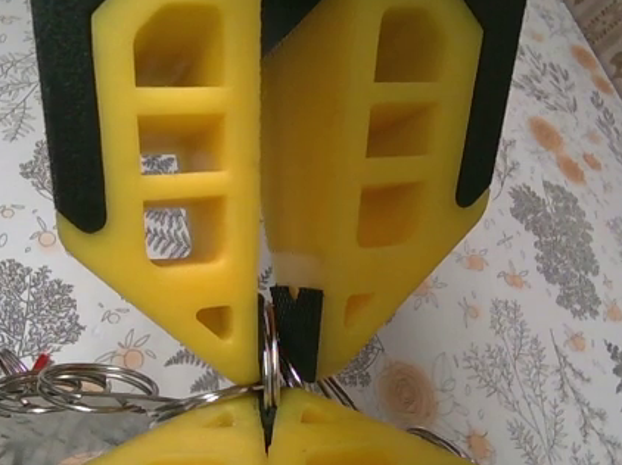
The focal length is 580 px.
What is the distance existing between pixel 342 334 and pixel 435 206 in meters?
0.024

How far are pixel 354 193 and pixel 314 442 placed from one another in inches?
1.32

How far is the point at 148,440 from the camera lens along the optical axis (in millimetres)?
74

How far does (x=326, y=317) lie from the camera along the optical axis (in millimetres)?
89

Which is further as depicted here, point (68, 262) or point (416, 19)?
point (68, 262)

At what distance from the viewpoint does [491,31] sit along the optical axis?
8.1 cm

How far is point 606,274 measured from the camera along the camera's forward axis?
501 millimetres

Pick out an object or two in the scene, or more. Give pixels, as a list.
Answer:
- keyring (266, 362)

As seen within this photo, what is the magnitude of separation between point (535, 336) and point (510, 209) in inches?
4.29

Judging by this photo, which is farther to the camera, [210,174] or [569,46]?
[569,46]

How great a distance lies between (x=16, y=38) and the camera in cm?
35.5

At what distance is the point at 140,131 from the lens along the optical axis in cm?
7.4

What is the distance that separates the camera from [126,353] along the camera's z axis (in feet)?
0.970

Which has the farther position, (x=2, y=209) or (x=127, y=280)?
(x=2, y=209)

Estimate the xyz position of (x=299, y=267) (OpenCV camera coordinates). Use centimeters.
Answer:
(-0.2, 0.6, 9.6)

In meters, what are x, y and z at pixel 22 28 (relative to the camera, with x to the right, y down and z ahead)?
(-0.193, -0.137, 0.361)

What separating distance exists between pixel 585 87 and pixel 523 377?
1.265 feet

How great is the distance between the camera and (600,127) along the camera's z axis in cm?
61.7
